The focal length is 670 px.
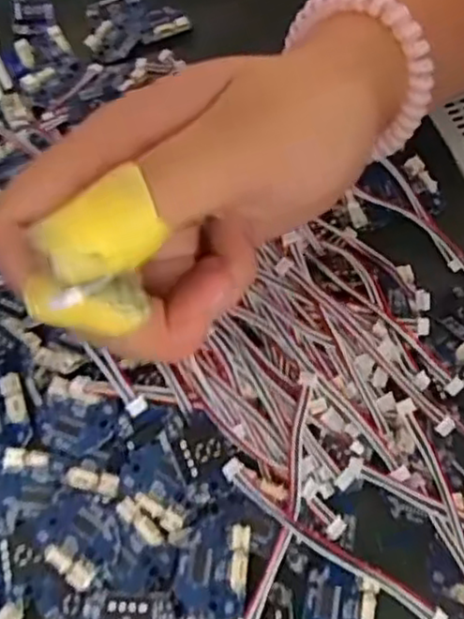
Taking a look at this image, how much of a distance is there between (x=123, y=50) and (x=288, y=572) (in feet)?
0.826

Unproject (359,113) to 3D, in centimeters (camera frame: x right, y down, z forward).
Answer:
(3.4, -5.1, 16.9)

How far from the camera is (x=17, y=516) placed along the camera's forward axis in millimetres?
243

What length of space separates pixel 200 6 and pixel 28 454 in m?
0.377

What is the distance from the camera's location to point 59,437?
0.806 feet

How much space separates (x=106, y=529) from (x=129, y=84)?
20.1 cm

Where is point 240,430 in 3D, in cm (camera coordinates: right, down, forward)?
(0.4, 4.0, 23.8)

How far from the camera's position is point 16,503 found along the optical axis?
244mm

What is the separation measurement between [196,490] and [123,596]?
0.038 meters

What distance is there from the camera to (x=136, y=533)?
9.21 inches

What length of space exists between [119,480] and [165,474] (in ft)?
0.052

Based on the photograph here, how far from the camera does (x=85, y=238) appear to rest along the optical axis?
0.147 m

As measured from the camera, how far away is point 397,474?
0.228 metres

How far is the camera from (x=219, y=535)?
0.746ft

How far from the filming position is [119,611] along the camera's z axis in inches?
8.72

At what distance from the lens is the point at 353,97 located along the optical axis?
16.8 centimetres

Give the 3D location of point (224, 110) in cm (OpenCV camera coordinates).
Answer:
(-0.1, -4.8, 15.5)
